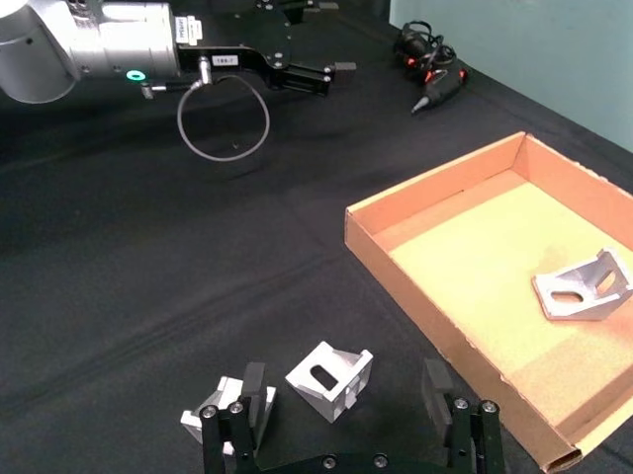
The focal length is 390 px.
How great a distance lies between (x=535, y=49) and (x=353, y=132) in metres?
0.534

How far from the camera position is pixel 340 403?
218 millimetres

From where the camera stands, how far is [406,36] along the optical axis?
0.497m

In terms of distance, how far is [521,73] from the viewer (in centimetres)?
77.2

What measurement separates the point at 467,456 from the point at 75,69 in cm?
35.6

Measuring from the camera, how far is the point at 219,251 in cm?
31.8

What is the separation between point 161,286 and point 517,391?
0.803 feet

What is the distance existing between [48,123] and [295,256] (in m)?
0.346

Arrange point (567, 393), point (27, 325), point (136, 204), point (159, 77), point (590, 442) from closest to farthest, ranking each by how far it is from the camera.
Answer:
point (590, 442) → point (567, 393) → point (27, 325) → point (159, 77) → point (136, 204)

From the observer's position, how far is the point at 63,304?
28.4 cm

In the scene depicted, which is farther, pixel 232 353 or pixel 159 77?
pixel 159 77

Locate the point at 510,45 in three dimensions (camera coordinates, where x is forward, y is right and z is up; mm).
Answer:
(771, 390, 384)

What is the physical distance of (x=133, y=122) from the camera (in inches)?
17.46

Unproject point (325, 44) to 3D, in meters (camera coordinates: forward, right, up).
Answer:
(0.588, 0.015, 0.294)

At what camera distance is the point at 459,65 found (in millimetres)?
489

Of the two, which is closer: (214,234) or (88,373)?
(88,373)

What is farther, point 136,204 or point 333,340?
point 136,204

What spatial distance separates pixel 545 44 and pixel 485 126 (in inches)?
16.62

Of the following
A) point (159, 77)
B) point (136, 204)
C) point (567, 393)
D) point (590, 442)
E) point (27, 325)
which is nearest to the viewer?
point (590, 442)

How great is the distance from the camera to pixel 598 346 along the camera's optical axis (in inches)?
10.20

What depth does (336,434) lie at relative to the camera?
0.225m

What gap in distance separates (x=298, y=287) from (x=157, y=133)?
0.260 m

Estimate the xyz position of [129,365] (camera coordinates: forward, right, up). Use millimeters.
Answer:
(253, -122, -84)
